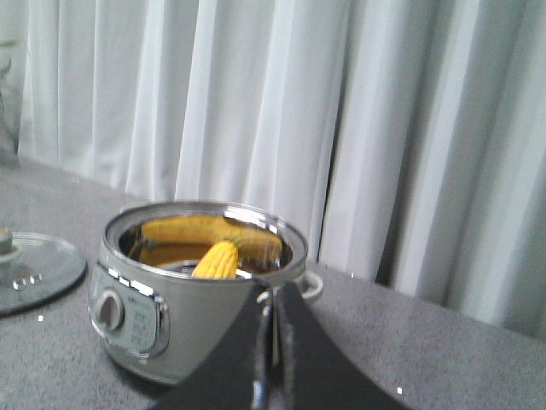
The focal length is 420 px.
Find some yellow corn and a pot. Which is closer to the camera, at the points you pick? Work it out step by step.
Yellow corn: pixel (218, 262), depth ~ 49.3 cm
Pot: pixel (159, 318), depth ~ 37.9 cm
Compare the depths: 37.9 < 49.3
Answer: pot
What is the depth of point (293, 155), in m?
0.765
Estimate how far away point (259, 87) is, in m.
0.825
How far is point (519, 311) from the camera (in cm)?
66.2
